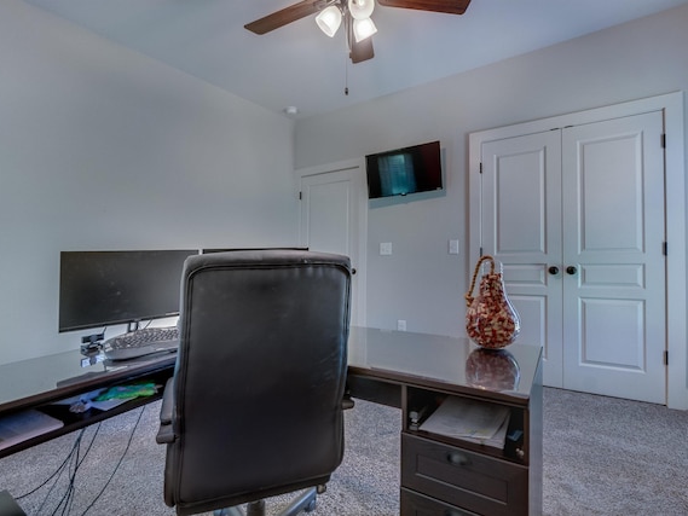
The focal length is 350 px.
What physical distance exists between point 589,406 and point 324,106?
3.55 meters

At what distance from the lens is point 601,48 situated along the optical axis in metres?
2.47

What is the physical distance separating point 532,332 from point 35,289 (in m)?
3.48

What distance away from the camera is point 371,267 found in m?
3.63

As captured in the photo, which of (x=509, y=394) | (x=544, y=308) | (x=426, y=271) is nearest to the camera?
(x=509, y=394)

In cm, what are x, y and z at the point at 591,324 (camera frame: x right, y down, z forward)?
(182, 49, 249)

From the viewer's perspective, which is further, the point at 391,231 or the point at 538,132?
the point at 391,231

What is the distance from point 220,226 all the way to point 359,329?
2.18 meters

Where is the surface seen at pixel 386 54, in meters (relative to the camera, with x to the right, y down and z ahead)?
(0.34, -1.62, 2.79)

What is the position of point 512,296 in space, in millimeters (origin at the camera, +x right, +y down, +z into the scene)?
(1390, 319, 2833)

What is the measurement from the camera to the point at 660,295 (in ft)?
7.40

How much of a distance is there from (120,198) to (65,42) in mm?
1047

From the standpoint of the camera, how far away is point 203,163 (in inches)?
127

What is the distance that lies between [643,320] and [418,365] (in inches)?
85.7

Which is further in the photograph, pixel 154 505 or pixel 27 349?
pixel 27 349

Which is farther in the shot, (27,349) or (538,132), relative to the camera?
(538,132)

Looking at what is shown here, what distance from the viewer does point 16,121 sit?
2.22m

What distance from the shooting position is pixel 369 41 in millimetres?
2157

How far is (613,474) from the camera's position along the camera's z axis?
5.26 feet

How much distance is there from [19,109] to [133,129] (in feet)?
2.15

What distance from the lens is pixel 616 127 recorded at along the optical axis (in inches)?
95.2

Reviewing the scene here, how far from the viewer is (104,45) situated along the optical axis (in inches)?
103

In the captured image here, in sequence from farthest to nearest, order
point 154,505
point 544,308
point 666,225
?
point 544,308 > point 666,225 > point 154,505
